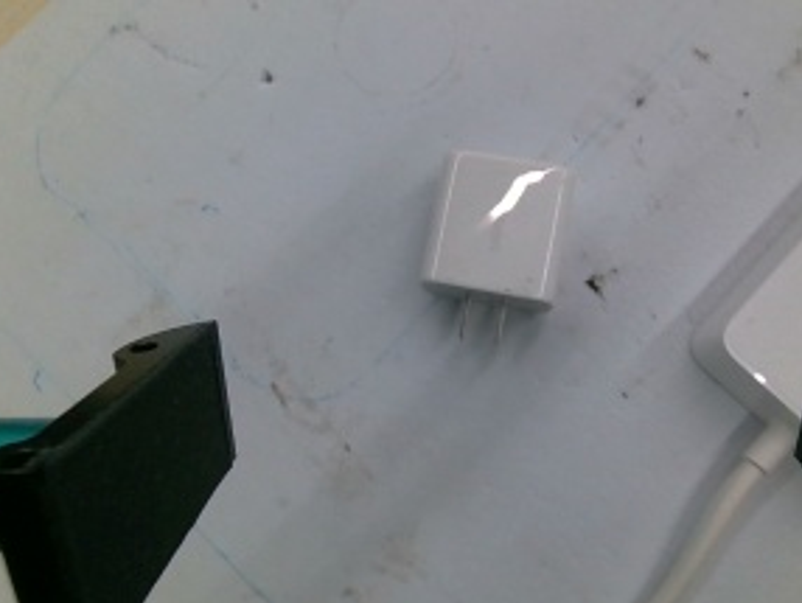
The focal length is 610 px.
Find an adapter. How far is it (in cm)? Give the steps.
Pixel: (497, 228)
Endpoints: (485, 301), (507, 157)
Size in pixels = √((507 − 485)² + (301 − 157)²) = 146 px
Real size ≈ 5.1 cm
Distance from the camera = focal length × real size ÷ size in pixels = 610 × 5.1 ÷ 146 = 21.3 cm
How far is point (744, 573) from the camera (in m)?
0.214
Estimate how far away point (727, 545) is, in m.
0.216
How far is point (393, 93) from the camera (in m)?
0.243
